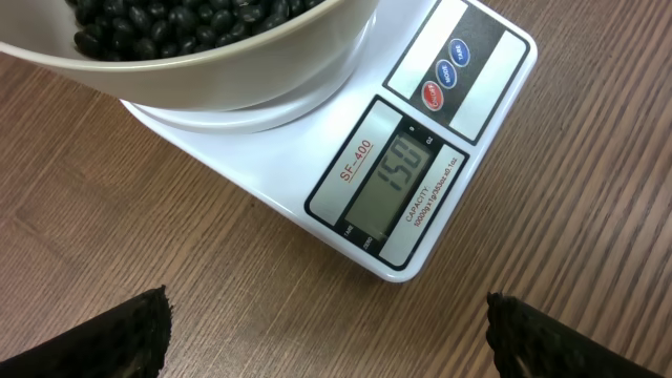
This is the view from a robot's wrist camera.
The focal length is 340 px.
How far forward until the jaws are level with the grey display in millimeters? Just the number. 78
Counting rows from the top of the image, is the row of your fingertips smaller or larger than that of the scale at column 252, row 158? larger
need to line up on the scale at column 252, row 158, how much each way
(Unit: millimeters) left by 40; up by 15
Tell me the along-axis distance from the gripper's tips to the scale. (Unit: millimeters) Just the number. 81
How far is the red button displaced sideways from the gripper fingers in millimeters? right by 48
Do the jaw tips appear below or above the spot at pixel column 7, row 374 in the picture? above
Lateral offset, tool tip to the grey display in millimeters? right by 28
